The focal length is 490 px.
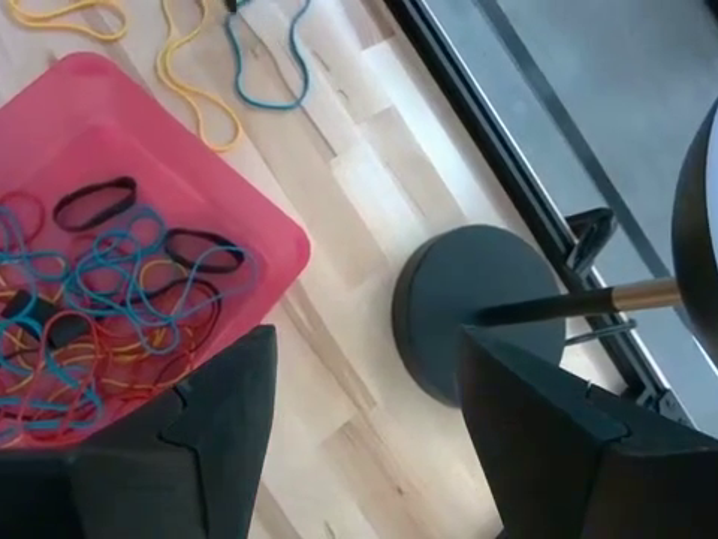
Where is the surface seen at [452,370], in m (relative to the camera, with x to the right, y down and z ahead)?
(0.071, 0.077, 0.378)

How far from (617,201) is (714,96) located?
79.6cm

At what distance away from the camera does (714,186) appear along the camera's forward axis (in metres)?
0.163

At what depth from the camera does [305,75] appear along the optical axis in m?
0.404

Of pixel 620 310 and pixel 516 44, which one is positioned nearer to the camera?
pixel 620 310

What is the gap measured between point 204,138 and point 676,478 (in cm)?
36.6

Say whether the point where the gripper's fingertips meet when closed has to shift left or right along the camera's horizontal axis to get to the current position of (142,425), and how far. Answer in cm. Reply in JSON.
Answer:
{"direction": "left", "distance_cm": 3.2}

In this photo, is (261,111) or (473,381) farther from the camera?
(261,111)

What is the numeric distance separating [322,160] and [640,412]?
1.153 feet

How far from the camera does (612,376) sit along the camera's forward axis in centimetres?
46.5

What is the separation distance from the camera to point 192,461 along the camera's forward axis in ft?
0.183

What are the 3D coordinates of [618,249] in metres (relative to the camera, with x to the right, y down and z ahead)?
(0.879, -0.069, 1.693)

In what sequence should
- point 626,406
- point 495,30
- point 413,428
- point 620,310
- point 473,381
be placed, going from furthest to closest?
point 495,30, point 413,428, point 620,310, point 473,381, point 626,406

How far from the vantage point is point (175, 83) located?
1.189 ft

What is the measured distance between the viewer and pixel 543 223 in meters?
0.447

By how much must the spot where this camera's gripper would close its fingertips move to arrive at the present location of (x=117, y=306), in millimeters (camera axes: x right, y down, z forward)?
(-159, 5, 192)

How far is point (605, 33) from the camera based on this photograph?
188.2 centimetres

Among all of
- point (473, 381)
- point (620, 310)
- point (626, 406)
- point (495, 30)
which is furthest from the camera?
point (495, 30)

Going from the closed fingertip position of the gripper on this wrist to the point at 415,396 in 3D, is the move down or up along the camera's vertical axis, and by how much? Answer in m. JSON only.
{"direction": "down", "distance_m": 0.082}

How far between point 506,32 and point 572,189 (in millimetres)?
589

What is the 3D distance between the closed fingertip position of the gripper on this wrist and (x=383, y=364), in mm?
281

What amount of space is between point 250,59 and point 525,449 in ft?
1.268

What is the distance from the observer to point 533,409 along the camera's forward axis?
75 millimetres

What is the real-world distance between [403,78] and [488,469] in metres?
0.406

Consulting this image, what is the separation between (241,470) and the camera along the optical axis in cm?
7.7

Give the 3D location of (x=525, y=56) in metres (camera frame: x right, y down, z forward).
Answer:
(0.576, -0.740, 1.708)

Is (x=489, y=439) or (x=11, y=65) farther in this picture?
(x=11, y=65)
